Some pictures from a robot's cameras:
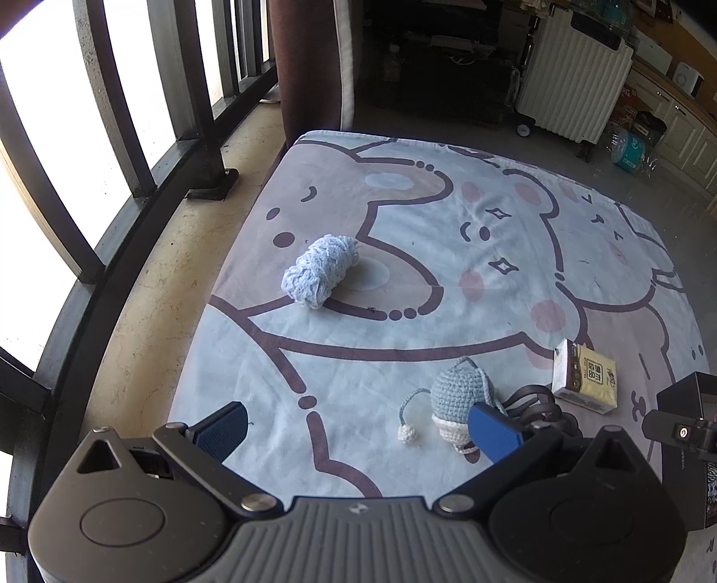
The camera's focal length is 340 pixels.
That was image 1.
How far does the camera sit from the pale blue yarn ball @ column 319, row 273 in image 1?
The estimated depth of the pale blue yarn ball @ column 319, row 273 in image 1 from the camera is 291 millimetres.

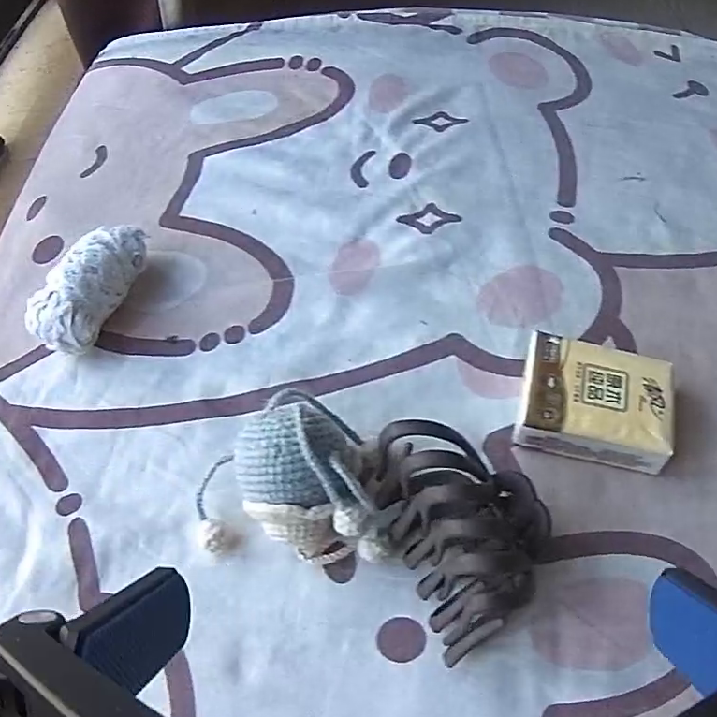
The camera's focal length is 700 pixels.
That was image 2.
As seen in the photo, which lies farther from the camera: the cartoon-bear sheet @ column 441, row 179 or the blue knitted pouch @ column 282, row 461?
Between the cartoon-bear sheet @ column 441, row 179 and the blue knitted pouch @ column 282, row 461, the one lying at greater depth is the cartoon-bear sheet.

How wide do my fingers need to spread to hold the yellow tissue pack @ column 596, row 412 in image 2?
Measured across, the yellow tissue pack @ column 596, row 412 in image 2 comes to 75 millimetres.

